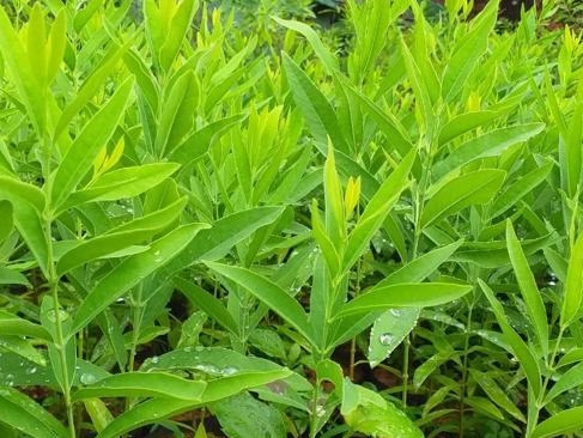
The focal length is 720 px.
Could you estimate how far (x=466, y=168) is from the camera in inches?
48.2

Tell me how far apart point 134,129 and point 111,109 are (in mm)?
333

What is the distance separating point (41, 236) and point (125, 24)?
189cm

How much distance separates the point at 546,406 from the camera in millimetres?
1109

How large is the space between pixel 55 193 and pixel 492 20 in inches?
25.8

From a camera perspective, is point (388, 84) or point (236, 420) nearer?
point (236, 420)

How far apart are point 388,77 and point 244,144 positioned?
1.29 feet

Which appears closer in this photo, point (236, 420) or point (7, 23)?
point (7, 23)

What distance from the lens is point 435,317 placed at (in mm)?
1125

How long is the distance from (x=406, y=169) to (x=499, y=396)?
0.57m

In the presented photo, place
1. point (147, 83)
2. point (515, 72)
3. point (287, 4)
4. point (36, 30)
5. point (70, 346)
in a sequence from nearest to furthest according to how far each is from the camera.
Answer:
point (36, 30), point (70, 346), point (147, 83), point (515, 72), point (287, 4)

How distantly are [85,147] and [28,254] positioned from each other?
0.39 metres

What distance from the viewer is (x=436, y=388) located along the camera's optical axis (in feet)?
5.07

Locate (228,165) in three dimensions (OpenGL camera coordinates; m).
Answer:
(-0.09, 0.08, -1.06)

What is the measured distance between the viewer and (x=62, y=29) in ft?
1.97

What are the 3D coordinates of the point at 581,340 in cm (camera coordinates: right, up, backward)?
(38, -16, -95)

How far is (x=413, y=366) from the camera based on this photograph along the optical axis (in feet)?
5.06

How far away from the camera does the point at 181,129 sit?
894 millimetres

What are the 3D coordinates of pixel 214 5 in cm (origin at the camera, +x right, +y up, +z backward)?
(-43, 119, -410)

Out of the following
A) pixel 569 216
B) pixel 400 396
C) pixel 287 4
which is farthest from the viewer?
pixel 287 4

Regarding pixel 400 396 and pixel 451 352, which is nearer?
pixel 451 352

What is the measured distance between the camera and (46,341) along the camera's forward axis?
2.17 ft

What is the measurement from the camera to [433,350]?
1.39 meters
